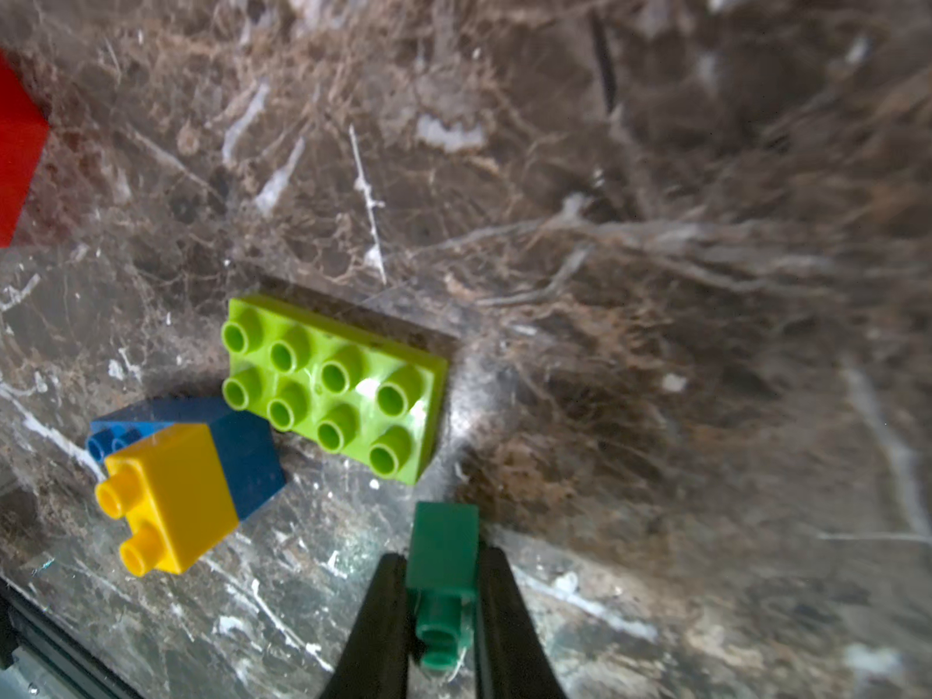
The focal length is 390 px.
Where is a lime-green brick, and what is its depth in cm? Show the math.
Position in the image: (344, 387)
Endpoints: (309, 438), (349, 325)
Apparent size = √((349 − 309)² + (438 − 325)²) = 120 px
Physical size ≈ 3.2 cm
Distance = focal length × physical size / apparent size = 390 × 3.2 / 120 = 10.4 cm
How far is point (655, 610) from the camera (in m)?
0.097
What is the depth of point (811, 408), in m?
0.074
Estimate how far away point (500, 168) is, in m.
0.083
